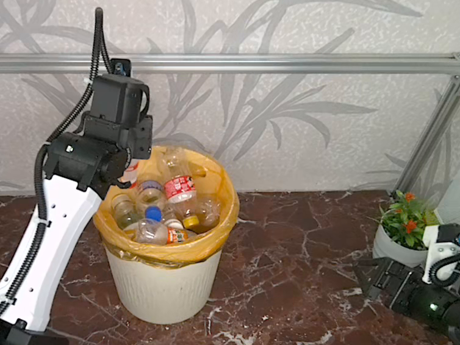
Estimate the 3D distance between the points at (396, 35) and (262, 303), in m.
0.63
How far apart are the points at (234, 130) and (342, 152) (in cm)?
29.6
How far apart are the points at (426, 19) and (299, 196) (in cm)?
49.2
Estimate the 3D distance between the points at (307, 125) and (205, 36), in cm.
35.3
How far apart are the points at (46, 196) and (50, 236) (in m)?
0.05
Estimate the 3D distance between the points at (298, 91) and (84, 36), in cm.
49.7
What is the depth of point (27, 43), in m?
0.94
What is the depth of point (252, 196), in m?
1.23
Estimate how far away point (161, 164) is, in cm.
90.1
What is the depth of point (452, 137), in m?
1.06
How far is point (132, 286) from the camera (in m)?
0.88
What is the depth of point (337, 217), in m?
1.19
